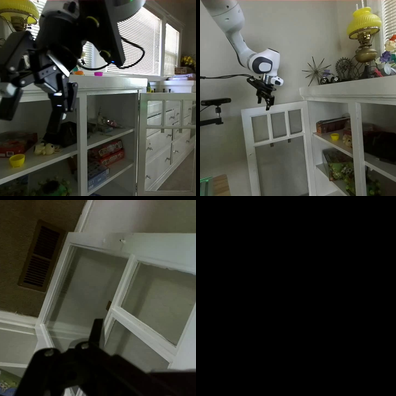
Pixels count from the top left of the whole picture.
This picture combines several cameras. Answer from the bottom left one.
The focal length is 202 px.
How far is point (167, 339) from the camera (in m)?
0.338
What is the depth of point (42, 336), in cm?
93.5
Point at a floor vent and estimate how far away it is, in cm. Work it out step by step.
Position in the image: (41, 255)
Endpoints: (31, 289), (52, 225)
Apparent size = √((52 - 31)² + (289 - 225)²) = 67 px
True size ≈ 34.1 cm
Distance from the camera = focal length · true size / apparent size = 202 · 34.1 / 67 = 102.8 cm
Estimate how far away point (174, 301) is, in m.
0.351
